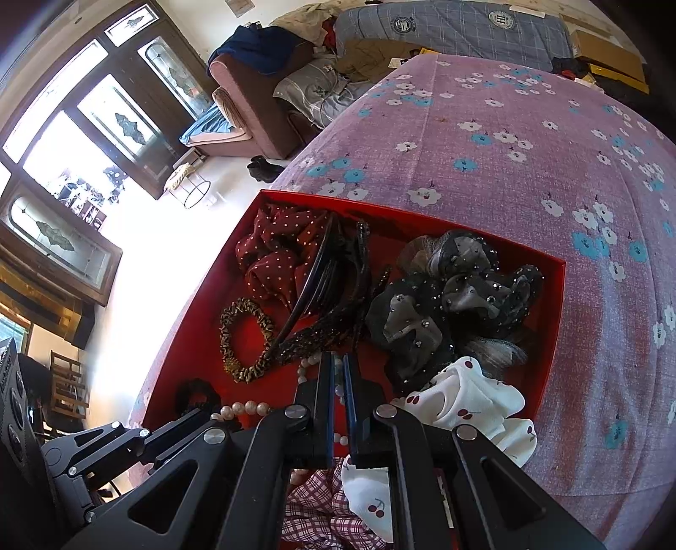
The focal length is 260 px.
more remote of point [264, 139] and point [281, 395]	point [264, 139]
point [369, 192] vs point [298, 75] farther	point [298, 75]
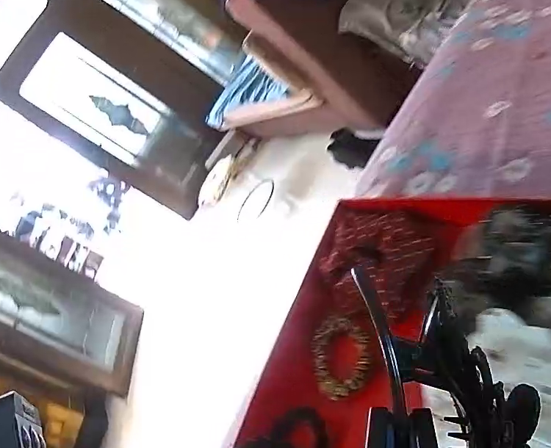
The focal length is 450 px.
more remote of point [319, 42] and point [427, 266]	point [319, 42]
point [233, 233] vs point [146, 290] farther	point [146, 290]
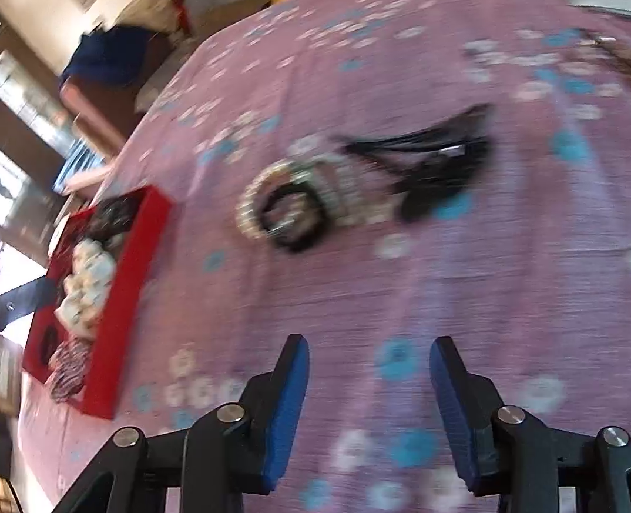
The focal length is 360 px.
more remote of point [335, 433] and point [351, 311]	point [351, 311]
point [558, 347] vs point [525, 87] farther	point [525, 87]
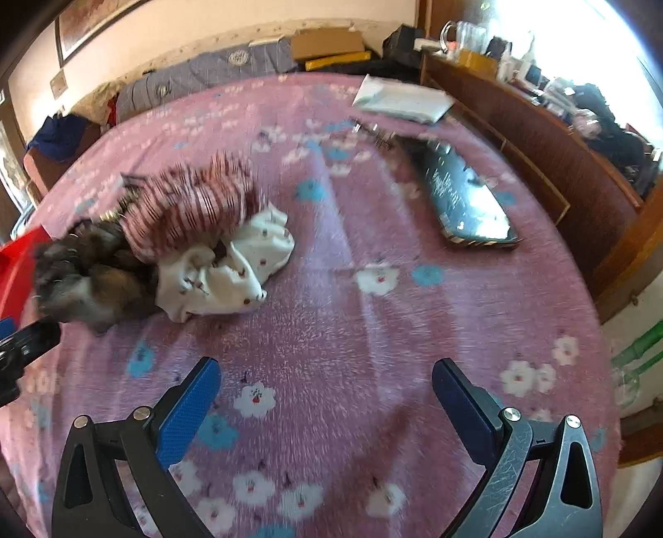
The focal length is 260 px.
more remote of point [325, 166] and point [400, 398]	point [325, 166]
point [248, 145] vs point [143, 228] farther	point [248, 145]
